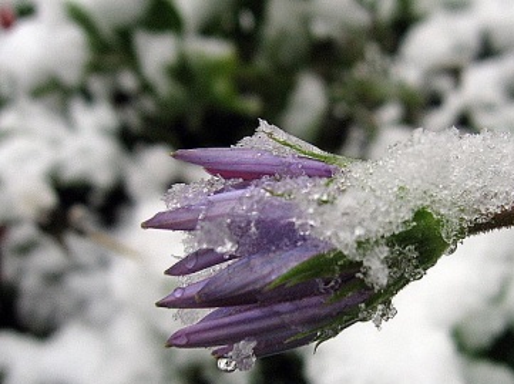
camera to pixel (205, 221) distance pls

131mm

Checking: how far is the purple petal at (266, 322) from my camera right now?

135mm

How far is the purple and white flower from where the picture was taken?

133mm

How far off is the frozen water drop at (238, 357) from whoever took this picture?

134mm

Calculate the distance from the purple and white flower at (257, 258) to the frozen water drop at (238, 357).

12mm

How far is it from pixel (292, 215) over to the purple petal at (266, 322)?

13mm

